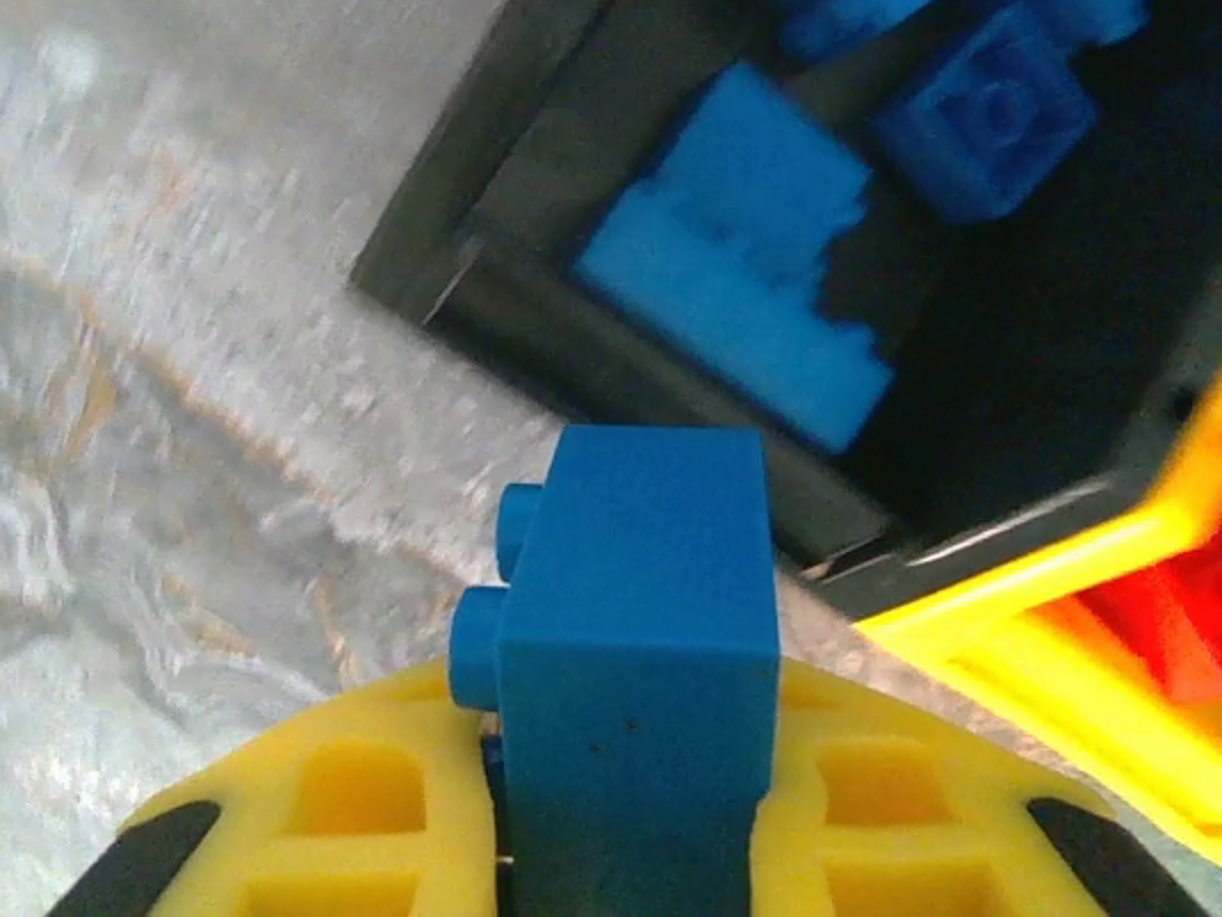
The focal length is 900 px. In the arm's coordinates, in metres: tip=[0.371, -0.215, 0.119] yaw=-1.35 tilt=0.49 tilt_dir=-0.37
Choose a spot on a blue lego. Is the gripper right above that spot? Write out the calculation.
Blue lego: at (623, 655)
Spot straight below the gripper: (614, 707)
Gap right in the image ≈ -0.007 m
Gap up in the image ≈ 0.016 m
Image right, in the arm's axes = (cos(yaw), sin(yaw)) = (cos(-1.35), sin(-1.35)) = (0.219, -0.976)
Image up, in the arm's axes = (-sin(yaw), cos(yaw)) = (0.976, 0.219)
Move = gap right × image right + gap up × image up = -0.007 × (0.219, -0.976) + 0.016 × (0.976, 0.219) = (0.014, 0.010) m
Goal = tip + move = (0.371, -0.215) + (0.014, 0.010) = (0.385, -0.205) m
Distance to move = √(0.014² + 0.010²) = 0.017 m
Lined up (within 0.02 m)? 0.017 < 0.02, so yes
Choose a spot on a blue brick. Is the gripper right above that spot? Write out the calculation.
Blue brick: at (805, 368)
Spot straight below the gripper: (614, 707)
Gap right in the image ≈ 0.058 m
Gap up in the image ≈ 0.032 m
Image right, in the arm's axes = (cos(yaw), sin(yaw)) = (cos(-1.35), sin(-1.35)) = (0.219, -0.976)
Image up, in the arm's axes = (-sin(yaw), cos(yaw)) = (0.976, 0.219)
Move = gap right × image right + gap up × image up = 0.058 × (0.219, -0.976) + 0.032 × (0.976, 0.219) = (0.044, -0.050) m
Goal = tip + move = (0.371, -0.215) + (0.044, -0.050) = (0.415, -0.265) m
Distance to move = √(0.044² + (-0.050)²) = 0.067 m
Lined up (within 0.02 m)? 0.067 ≥ 0.02, so no
